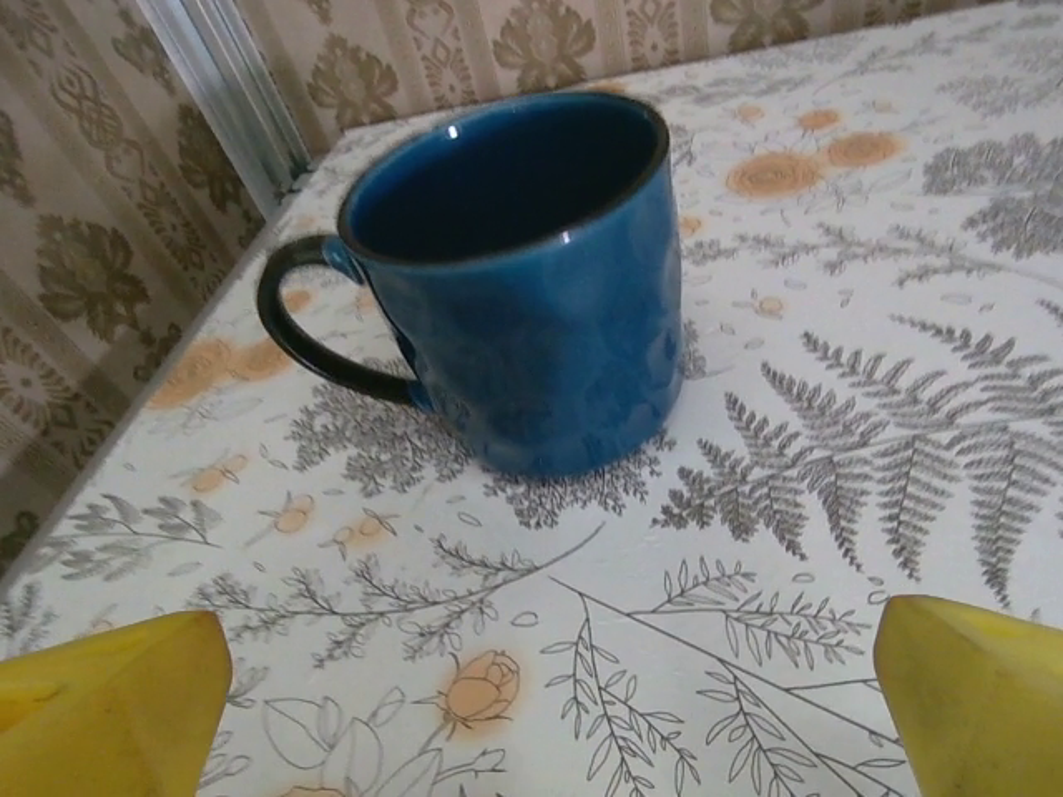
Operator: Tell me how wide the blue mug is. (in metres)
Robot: 0.117
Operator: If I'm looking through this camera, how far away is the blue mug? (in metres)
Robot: 0.141
